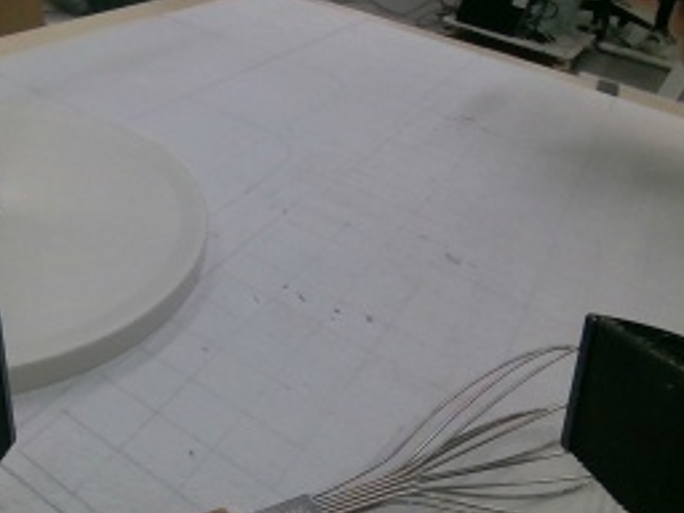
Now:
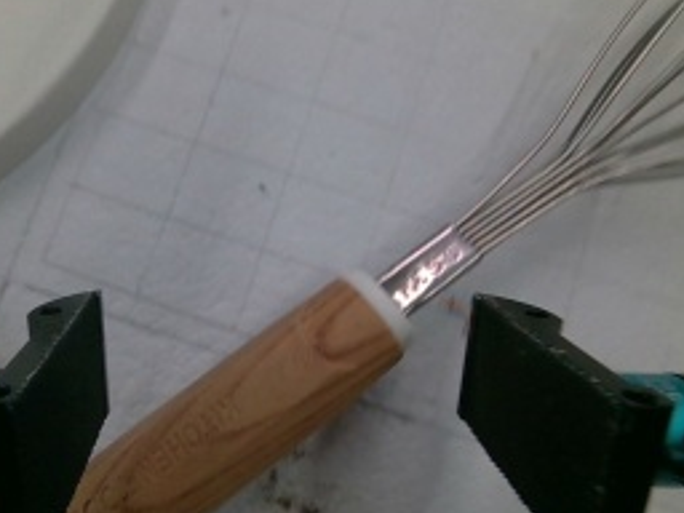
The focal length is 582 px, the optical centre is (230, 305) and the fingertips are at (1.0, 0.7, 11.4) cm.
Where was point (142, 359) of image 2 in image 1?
out of view
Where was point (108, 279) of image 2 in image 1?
[57, 476]
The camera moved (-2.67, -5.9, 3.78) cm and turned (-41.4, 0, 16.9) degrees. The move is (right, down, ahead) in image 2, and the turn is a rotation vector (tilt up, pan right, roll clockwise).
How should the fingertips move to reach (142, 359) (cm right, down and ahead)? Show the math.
Same point in image 1: out of view, so can't triangulate
Depth ≈ 13.4 cm
Right of the camera = (x − centre x) × depth ÷ focal length = (142 − 230) × 13.4 ÷ 582 = -2.0 cm
Down from the camera = (y − centre y) × depth ÷ focal length = (359 − 305) × 13.4 ÷ 582 = 1.2 cm
Offset = (right, down, depth) − fingertips = (-2.0, 1.2, 13.4) − (1.0, 0.7, 11.4) = (-3.0, 0.5, 2.0) cm
Would the fingertips close on that exact spot? no
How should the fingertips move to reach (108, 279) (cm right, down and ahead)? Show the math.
Same point in image 1: (57, 476)
Lens distortion: small
With the camera's turn undone = (57, 476) rotated by (41.4, 0, -16.9) degrees = (46, 88)
Disparity in y = 88 − 279 = -191 px
Pixels from centre = 88 − 305 = -217 px
Depth = (focal length × move down − pixels from centre × move ahead) ÷ disparity = (582 × (-5.9) − (-217) × 3.78) ÷ (-191) = (-3433.8 − (-820.26)) ÷ (-191) = -2613.54 ÷ (-191) = 13.7 cm
Right of the camera = (x − centre x) × depth ÷ focal length = (108 − 230) × 13.7 ÷ 582 = -2.9 cm
Down from the camera = (y − centre y) × depth ÷ focal length = (279 − 305) × 13.7 ÷ 582 = -0.6 cm
Offset = (right, down, depth) − fingertips = (-2.9, -0.6, 13.7) − (1.0, 0.7, 11.4) = (-3.9, -1.3, 2.3) cm
Would the fingertips close on that exact spot? no
